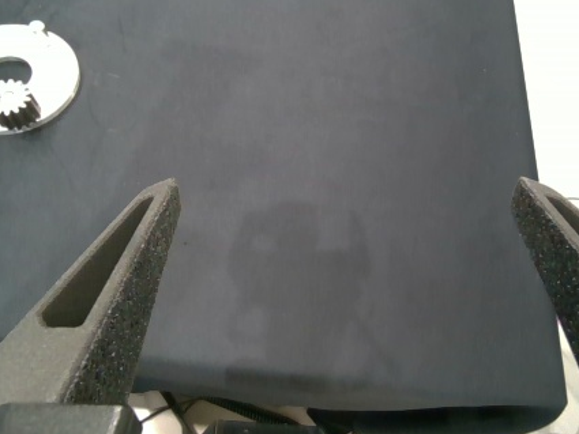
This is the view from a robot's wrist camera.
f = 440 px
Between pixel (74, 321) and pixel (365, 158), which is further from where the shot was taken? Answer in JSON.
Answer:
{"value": "pixel (365, 158)"}
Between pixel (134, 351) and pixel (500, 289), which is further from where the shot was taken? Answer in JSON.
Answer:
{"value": "pixel (500, 289)"}
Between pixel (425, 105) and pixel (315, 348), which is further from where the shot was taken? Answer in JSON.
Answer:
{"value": "pixel (425, 105)"}
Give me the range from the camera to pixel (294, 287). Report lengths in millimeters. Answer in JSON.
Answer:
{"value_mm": 408}
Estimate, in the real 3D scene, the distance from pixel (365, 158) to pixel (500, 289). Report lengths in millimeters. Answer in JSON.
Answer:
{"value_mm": 189}
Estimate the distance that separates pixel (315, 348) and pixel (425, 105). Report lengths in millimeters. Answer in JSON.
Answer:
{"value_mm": 303}
